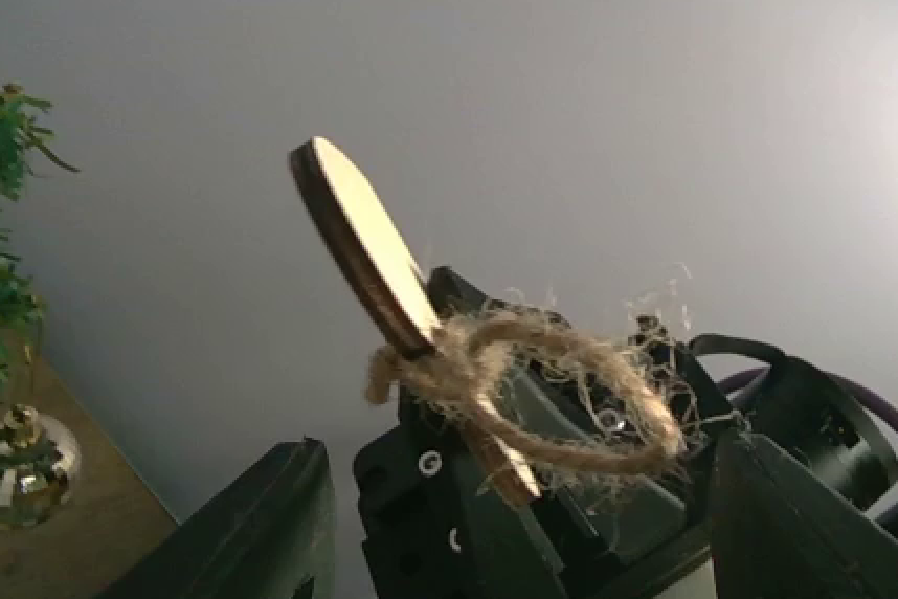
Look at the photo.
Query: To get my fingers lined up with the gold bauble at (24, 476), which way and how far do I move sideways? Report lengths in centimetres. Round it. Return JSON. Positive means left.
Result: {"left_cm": 17}
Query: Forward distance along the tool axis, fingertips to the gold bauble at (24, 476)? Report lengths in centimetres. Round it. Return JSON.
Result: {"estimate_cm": 14}
